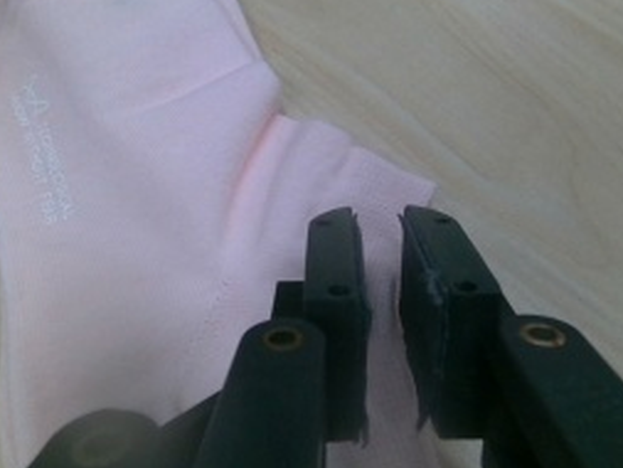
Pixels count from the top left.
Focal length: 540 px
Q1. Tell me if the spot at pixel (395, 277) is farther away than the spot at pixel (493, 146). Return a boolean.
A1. False

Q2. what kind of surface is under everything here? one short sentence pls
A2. It's a light surface with a wood-grain look.

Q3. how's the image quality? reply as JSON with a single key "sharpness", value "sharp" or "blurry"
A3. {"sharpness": "blurry"}

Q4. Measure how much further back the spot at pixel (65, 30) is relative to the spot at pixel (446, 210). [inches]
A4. Close to 0.9 inches.

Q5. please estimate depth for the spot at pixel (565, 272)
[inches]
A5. That's 4.7 inches.

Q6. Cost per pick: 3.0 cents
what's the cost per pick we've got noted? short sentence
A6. The cost per pick is 3.0 cents.

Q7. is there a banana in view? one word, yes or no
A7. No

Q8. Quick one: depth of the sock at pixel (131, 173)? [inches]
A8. I'd say 4.7 inches.

